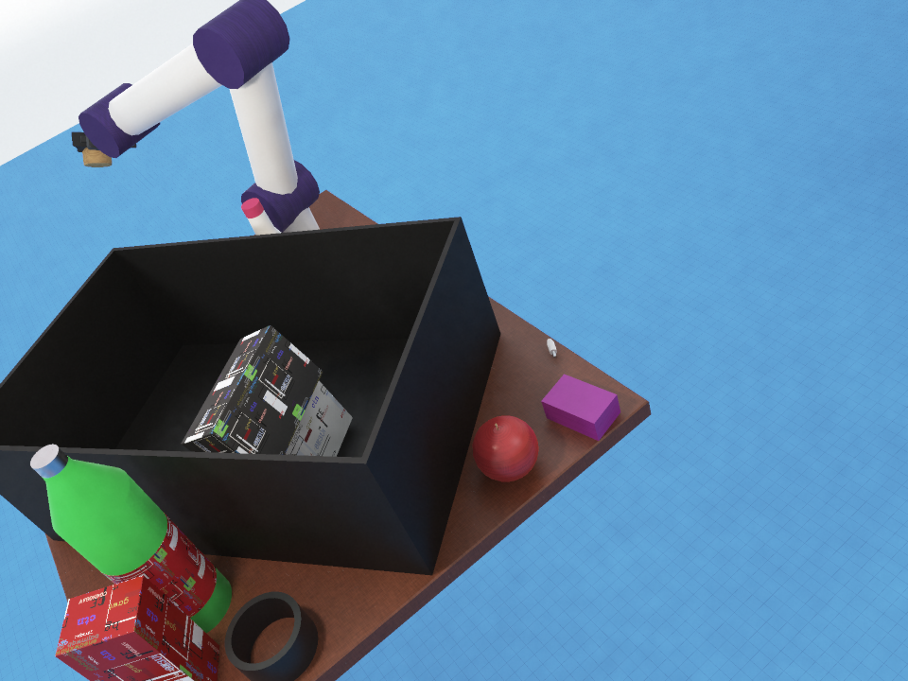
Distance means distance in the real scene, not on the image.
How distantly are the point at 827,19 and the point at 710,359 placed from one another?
192.3 centimetres

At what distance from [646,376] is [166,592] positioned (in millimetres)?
1486

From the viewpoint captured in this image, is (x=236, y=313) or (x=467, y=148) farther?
(x=467, y=148)

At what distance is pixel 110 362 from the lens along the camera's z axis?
123.2 centimetres

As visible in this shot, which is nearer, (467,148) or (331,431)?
(331,431)

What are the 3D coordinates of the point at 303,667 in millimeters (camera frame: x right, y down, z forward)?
(-168, 364, 869)

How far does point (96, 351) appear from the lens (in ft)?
3.957

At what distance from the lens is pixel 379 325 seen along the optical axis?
1.220m

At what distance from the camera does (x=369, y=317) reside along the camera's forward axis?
47.68 inches

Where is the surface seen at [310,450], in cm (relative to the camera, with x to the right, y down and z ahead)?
(-18.9, 14.5, 102.7)

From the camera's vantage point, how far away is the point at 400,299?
1.165 meters

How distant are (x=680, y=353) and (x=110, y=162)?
1478 mm

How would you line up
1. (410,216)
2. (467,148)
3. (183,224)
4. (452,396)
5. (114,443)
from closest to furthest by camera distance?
(452,396) < (114,443) < (410,216) < (467,148) < (183,224)

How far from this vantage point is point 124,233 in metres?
3.586

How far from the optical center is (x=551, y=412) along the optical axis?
1.014 meters

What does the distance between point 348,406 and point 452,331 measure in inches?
9.78

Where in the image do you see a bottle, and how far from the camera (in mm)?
(130, 534), 821 mm

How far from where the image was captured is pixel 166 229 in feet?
11.459
